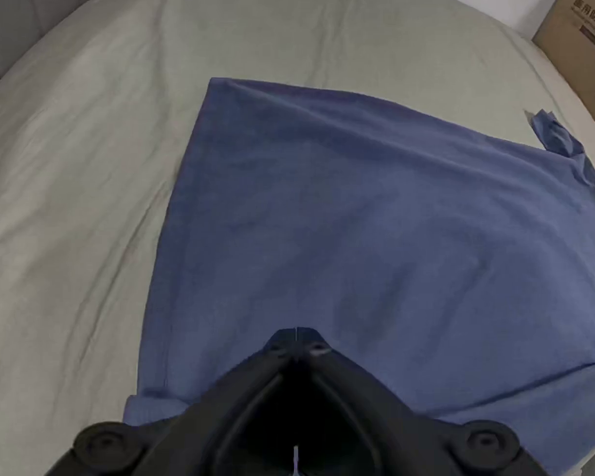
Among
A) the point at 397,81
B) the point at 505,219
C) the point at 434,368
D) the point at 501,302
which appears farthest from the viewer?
the point at 397,81

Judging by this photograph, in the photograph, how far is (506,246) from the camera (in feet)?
0.68

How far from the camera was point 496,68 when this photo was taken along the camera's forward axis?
14.52 inches

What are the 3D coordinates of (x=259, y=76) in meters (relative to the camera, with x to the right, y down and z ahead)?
(-0.039, -0.164, 0.248)

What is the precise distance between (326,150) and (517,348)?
0.764ft

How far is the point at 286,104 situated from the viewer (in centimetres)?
23.4

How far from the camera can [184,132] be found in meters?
0.21

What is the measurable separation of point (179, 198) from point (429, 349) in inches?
7.98

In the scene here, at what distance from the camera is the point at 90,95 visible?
0.22 m

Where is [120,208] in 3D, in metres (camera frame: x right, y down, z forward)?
(-0.129, -0.019, 0.176)

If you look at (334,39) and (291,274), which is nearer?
(291,274)

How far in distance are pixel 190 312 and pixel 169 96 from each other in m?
0.20

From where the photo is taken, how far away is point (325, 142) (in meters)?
0.22

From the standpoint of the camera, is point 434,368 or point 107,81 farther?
point 107,81

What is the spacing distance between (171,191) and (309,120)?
0.13m

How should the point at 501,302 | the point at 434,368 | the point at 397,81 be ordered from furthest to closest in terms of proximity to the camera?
the point at 397,81
the point at 501,302
the point at 434,368

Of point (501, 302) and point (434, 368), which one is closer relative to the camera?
point (434, 368)

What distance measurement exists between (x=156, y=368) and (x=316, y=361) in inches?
4.35

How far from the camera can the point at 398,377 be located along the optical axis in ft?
0.51

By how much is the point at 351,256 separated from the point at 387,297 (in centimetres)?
3.7

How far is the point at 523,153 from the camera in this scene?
0.27 m

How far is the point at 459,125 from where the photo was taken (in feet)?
0.86

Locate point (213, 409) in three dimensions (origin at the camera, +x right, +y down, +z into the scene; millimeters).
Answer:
(-22, 47, 64)
